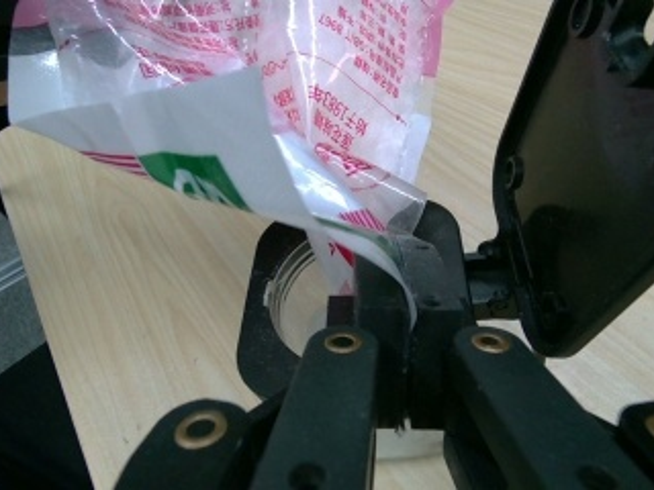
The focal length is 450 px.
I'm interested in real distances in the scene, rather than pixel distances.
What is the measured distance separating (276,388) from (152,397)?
137mm

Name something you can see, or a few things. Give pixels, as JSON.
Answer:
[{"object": "clear jar", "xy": [291, 297]}]

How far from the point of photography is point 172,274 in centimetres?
28.0

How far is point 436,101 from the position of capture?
32.8 centimetres

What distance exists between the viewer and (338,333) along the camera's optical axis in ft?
0.24

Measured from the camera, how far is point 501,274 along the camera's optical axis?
0.13m

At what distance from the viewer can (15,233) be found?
33.9 cm

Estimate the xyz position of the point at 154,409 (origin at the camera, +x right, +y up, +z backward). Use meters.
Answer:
(-0.086, -0.082, -0.227)

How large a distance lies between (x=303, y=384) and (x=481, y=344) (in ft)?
0.10

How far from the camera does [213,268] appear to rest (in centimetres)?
27.6

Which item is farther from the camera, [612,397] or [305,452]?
[612,397]

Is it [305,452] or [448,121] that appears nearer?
[305,452]

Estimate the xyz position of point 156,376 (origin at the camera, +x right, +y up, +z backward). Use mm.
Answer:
(-89, -69, -238)

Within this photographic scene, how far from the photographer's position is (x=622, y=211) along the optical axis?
0.257 feet

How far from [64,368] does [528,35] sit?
1.343 ft

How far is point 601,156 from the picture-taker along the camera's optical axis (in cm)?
8.7

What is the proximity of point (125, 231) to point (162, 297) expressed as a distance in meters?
0.07

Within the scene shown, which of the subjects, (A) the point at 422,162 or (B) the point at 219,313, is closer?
(B) the point at 219,313
